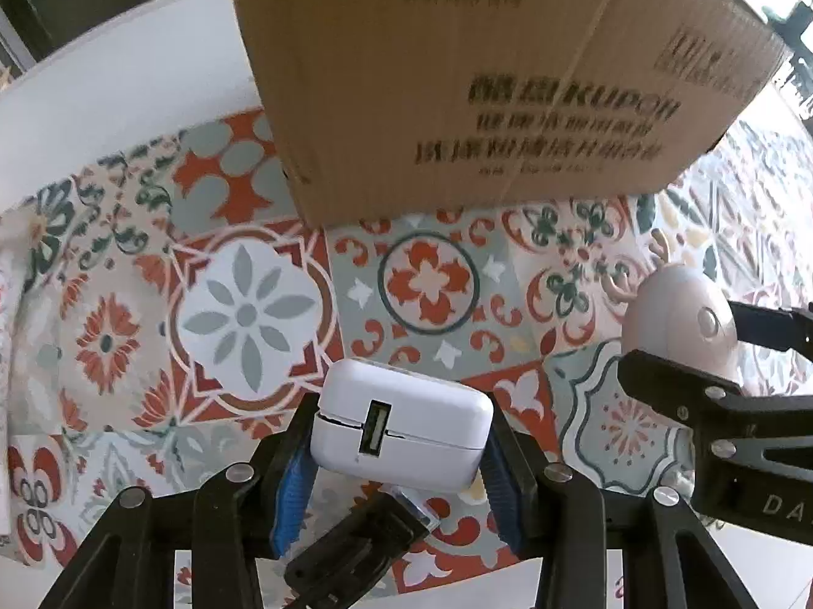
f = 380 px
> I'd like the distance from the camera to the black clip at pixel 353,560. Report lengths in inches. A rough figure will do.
4
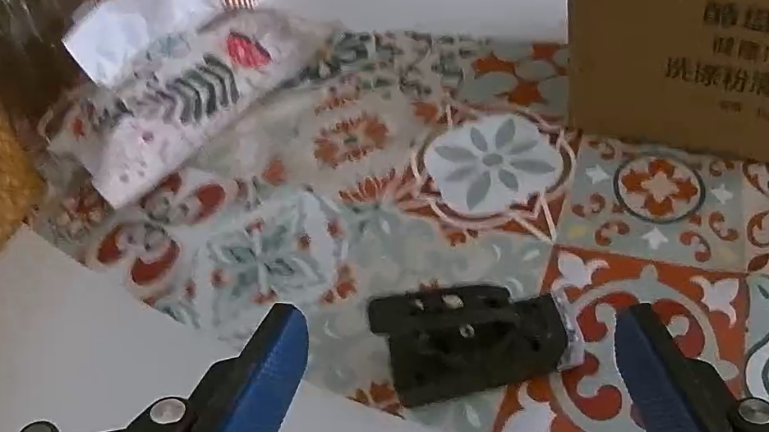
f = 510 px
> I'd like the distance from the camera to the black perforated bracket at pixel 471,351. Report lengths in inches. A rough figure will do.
7
